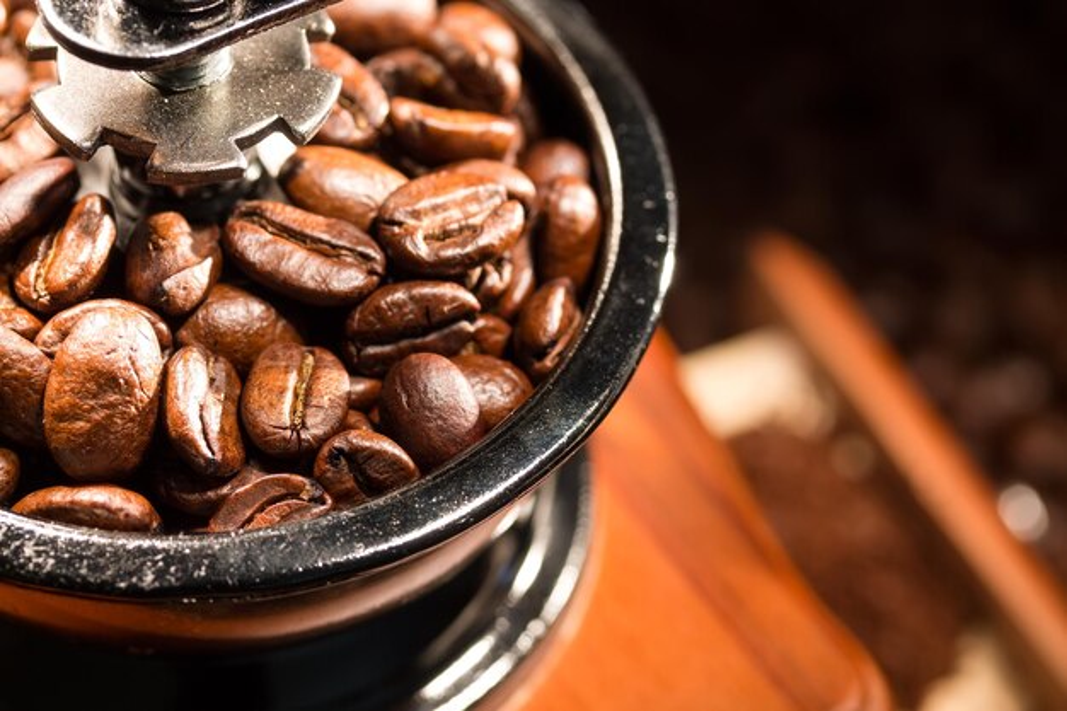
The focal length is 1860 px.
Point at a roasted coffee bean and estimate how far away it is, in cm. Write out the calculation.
Position in the image: (103, 396)
Endpoints: (87, 479), (120, 309)
Size in pixels = √((120 - 87)² + (479 - 309)²) = 173 px
True size ≈ 1.2 cm
Depth = focal length · true size / size in pixels = 1860 · 1.2 / 173 = 12.9 cm
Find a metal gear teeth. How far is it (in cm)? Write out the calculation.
Position in the image: (191, 115)
Endpoints: (41, 121), (338, 91)
Size in pixels = √((338 - 41)² + (121 - 91)²) = 299 px
True size ≈ 2.1 cm
Depth = focal length · true size / size in pixels = 1860 · 2.1 / 299 = 13.1 cm
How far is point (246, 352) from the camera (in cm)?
13.4
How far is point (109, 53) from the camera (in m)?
0.123
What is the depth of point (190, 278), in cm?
13.2
